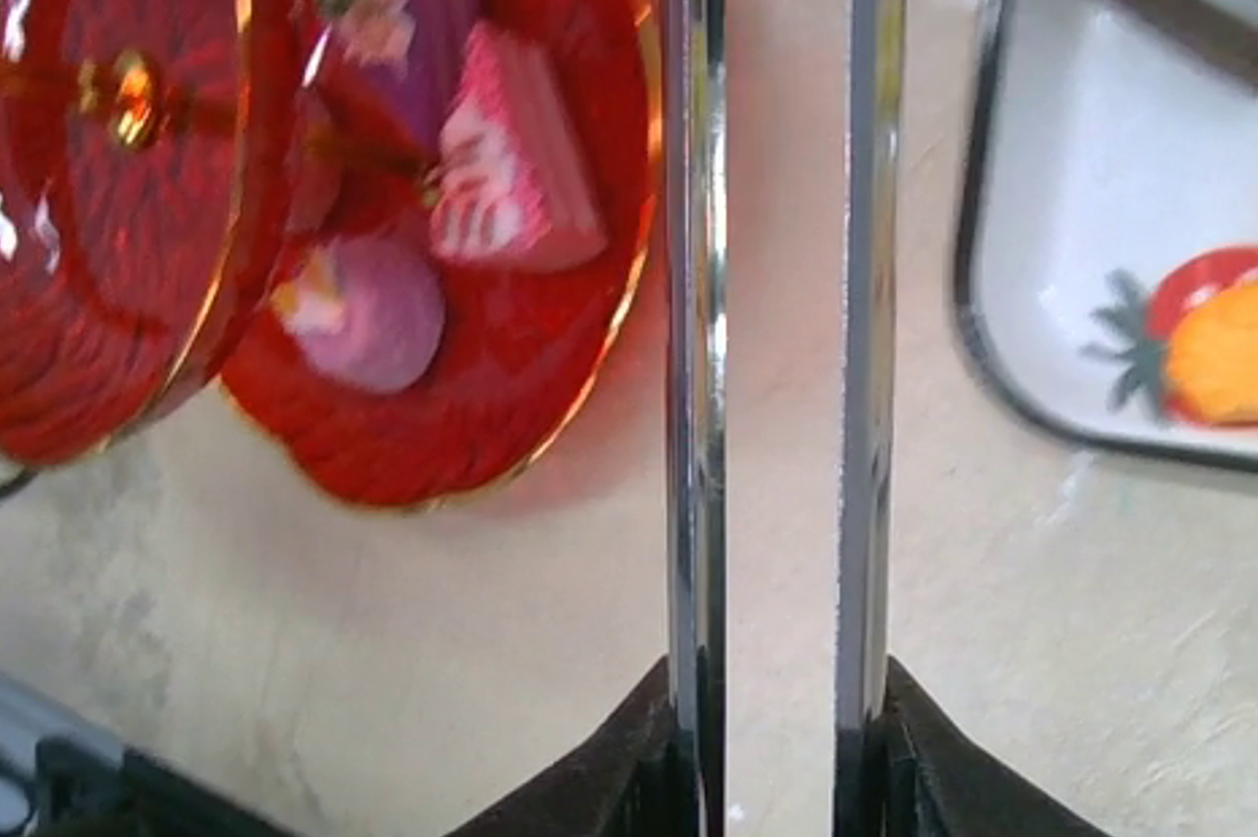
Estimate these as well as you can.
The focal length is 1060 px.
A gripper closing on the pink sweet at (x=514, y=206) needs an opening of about 1.7 inches.
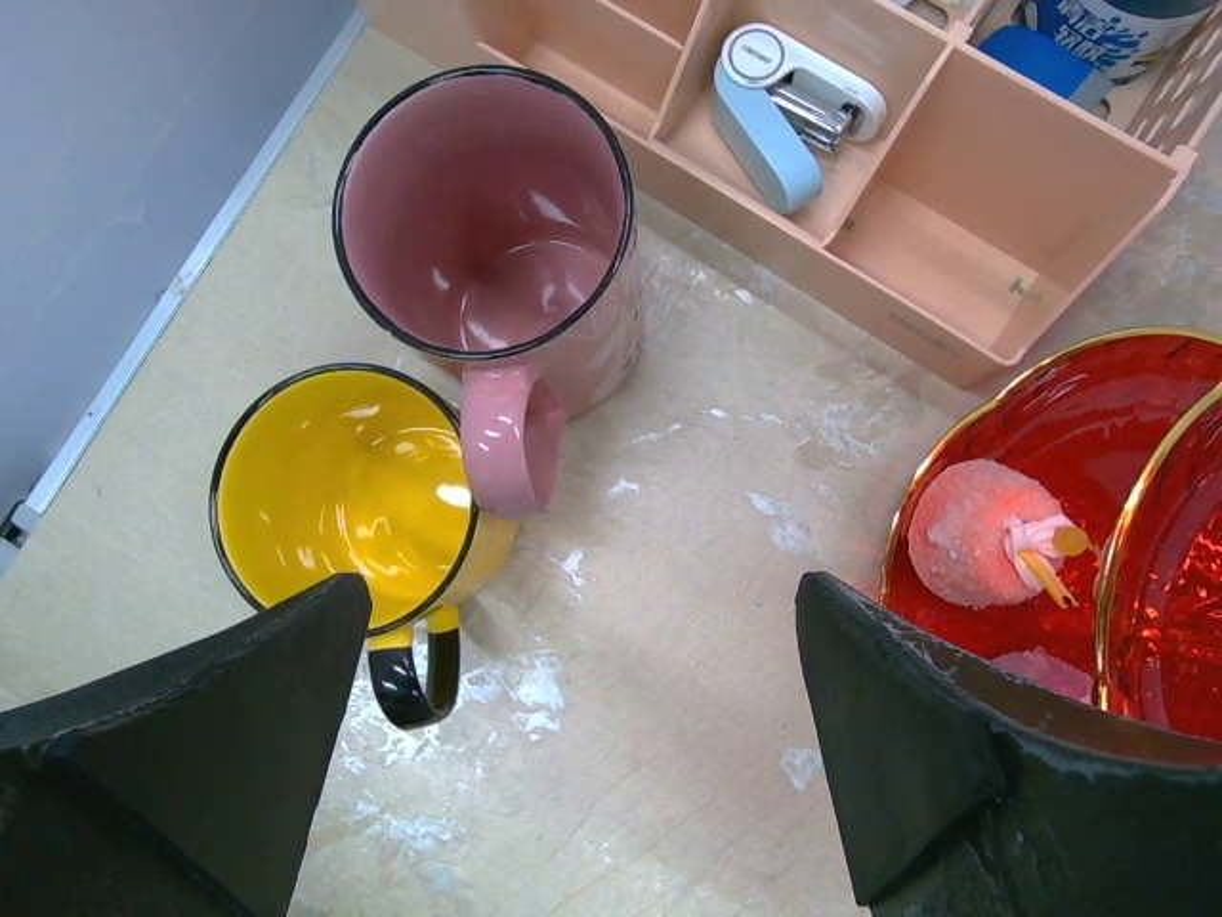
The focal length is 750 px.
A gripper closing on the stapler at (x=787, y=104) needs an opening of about 2.3 inches.
